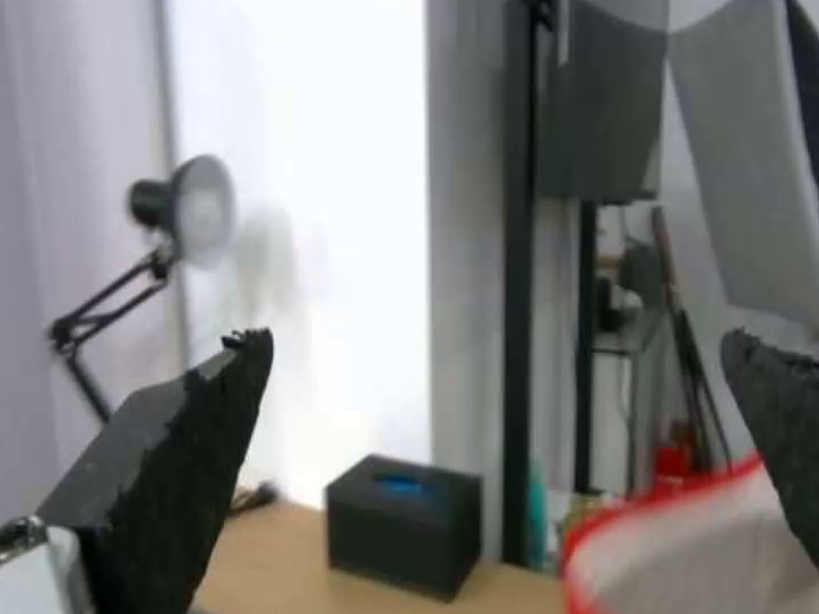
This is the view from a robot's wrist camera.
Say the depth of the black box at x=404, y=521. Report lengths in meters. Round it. It's roughly 0.73 m from the lens.
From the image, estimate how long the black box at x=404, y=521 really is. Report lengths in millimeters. Approximately 222 mm.
